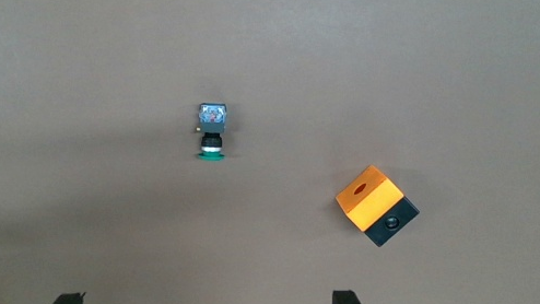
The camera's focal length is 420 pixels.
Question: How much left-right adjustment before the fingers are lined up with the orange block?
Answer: From here, 0.183 m right.

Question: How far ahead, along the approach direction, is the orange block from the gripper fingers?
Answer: I'd say 0.376 m.

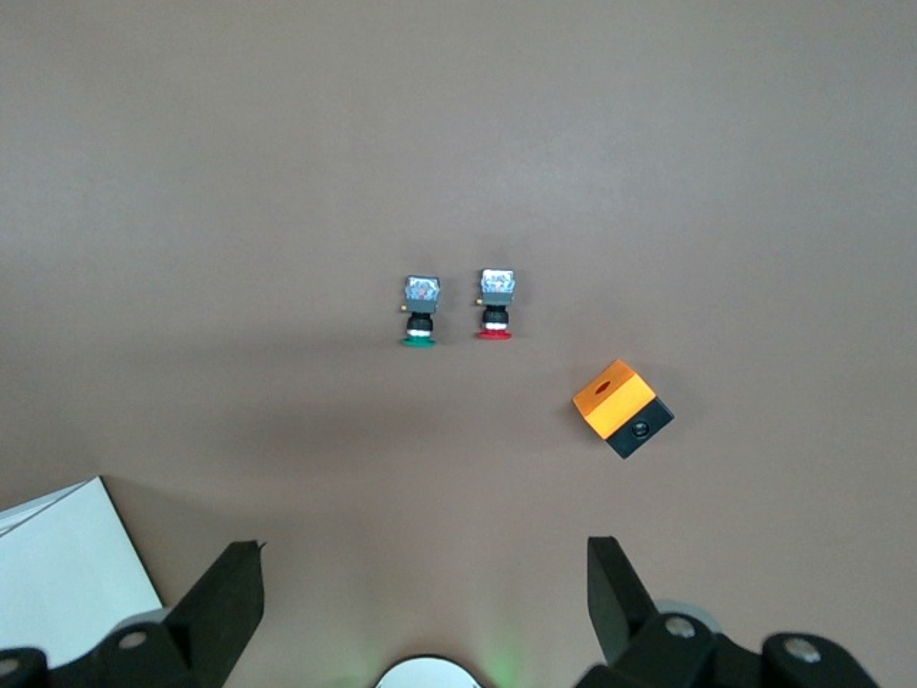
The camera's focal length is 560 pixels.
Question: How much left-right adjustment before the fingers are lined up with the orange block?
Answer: From here, 0.179 m right.

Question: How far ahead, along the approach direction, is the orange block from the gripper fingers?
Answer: I'd say 0.409 m.

